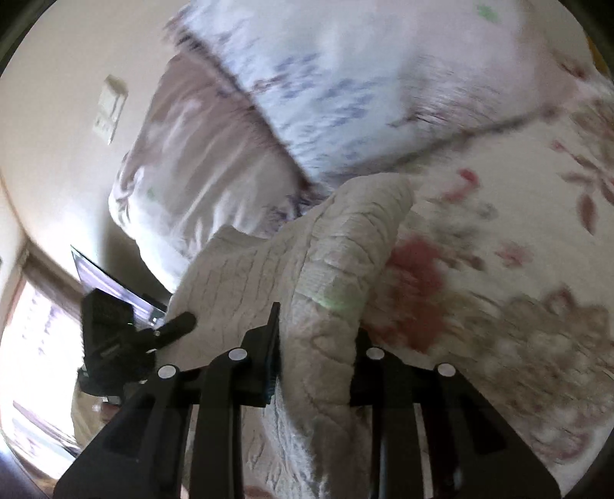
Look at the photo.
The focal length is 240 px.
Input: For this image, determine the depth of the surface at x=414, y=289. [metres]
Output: 0.179 m.
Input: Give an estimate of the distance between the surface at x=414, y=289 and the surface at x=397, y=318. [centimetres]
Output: 2.8 cm.
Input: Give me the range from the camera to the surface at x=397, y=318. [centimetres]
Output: 17.5 cm.
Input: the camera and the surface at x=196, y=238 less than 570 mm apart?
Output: Yes.
